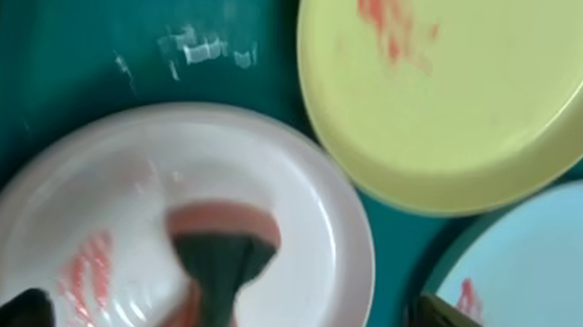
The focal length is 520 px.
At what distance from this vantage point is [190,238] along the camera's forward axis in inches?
8.56

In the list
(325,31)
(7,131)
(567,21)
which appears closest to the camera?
(7,131)

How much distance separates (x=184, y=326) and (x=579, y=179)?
0.24 m

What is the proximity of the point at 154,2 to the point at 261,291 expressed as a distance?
5.93 inches

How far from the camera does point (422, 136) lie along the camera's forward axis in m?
0.27

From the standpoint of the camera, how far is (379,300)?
0.30 m

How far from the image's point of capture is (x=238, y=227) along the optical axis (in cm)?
23.0

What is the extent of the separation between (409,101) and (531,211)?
10.6 centimetres

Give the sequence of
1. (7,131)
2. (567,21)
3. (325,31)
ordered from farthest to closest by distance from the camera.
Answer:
(567,21)
(325,31)
(7,131)

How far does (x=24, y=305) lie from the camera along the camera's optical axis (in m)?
0.08

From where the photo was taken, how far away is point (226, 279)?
22.3 centimetres

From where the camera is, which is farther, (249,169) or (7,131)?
(249,169)

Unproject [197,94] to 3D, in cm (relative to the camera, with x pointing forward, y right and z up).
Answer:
(22.9, -4.3, 3.1)

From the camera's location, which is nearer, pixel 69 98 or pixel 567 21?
pixel 69 98

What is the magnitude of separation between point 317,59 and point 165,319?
145mm

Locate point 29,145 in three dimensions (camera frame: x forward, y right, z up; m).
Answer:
(0.210, -0.112, 0.007)

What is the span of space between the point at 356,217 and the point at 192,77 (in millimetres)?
103

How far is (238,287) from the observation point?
22.7cm

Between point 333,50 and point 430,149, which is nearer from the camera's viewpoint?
point 333,50

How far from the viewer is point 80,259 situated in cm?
23.0

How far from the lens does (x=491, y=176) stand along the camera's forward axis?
0.938ft

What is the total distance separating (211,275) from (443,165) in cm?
13.4

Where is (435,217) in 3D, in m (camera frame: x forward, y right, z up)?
(0.296, 0.077, -0.029)
